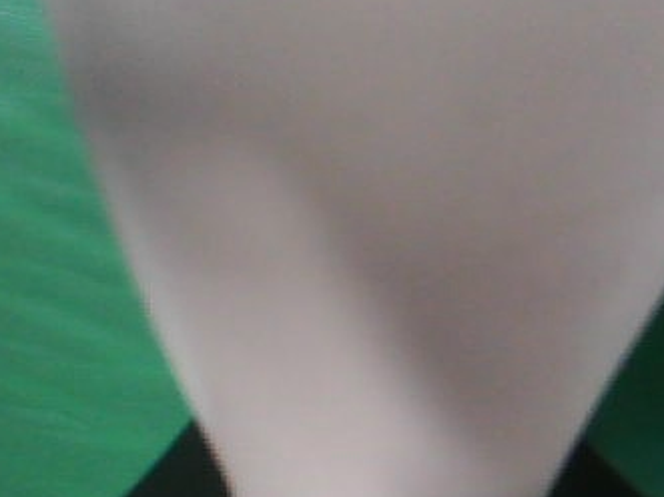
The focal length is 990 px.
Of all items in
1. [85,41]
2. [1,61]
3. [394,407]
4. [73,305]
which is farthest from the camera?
[73,305]

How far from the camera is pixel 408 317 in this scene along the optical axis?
0.087 m

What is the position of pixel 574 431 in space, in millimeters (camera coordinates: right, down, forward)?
(24, 18, 100)

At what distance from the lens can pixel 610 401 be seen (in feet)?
0.692

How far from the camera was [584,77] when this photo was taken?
0.092 meters

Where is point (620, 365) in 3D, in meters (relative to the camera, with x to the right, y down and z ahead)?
(0.051, 0.020, 0.175)

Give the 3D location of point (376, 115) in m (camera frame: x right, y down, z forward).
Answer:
(0.004, -0.012, 0.089)

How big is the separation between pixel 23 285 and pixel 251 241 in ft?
0.478

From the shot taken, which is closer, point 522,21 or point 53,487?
point 522,21

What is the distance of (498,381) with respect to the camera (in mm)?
106

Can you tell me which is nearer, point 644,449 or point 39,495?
point 644,449

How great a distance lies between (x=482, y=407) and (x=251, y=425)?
0.075 feet

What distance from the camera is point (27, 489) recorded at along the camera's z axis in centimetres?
24.3

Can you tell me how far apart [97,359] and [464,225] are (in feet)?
0.507

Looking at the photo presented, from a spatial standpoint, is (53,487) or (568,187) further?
(53,487)

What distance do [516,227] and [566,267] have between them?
11mm

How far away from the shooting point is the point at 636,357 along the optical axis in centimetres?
20.4

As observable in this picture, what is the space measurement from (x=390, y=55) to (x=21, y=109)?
137mm

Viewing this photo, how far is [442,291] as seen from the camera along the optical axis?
0.295 feet

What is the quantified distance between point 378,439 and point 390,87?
3.1cm

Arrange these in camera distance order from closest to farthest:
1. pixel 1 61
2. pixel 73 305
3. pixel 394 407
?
pixel 394 407
pixel 1 61
pixel 73 305

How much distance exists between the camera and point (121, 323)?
0.224 m

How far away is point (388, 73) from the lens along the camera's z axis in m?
0.089
